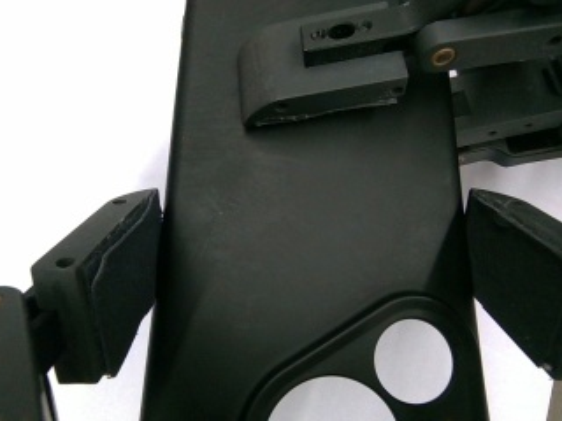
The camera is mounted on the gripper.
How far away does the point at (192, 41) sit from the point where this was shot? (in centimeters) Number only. 10.0
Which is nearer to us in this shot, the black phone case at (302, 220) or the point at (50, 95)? black phone case at (302, 220)
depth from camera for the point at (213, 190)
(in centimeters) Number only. 8.9
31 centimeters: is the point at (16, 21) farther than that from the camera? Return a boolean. False
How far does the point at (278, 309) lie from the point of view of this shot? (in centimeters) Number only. 8.3
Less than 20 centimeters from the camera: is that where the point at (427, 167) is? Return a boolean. True
